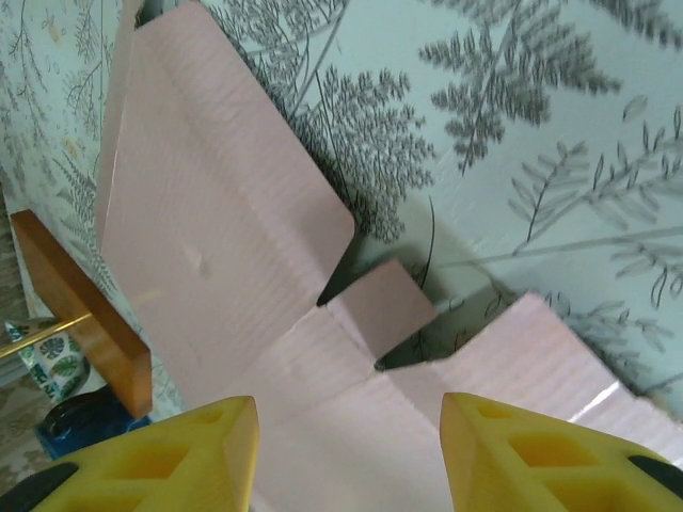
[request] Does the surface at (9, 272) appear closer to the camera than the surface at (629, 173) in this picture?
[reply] No
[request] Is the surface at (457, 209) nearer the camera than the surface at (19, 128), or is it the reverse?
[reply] surface at (457, 209)
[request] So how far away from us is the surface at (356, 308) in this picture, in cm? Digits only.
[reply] 13.8
